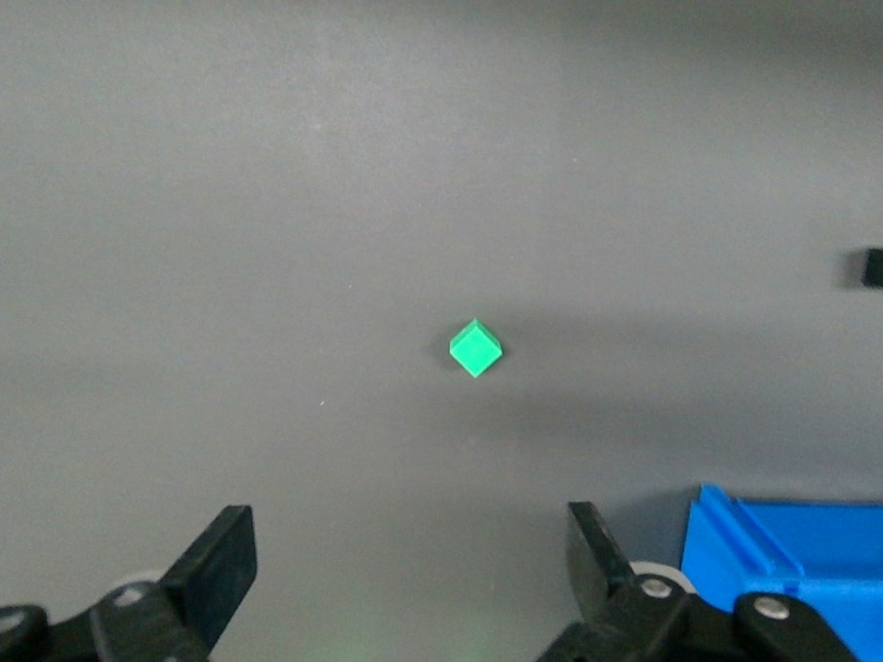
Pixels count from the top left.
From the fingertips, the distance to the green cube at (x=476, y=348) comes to 0.339 m.
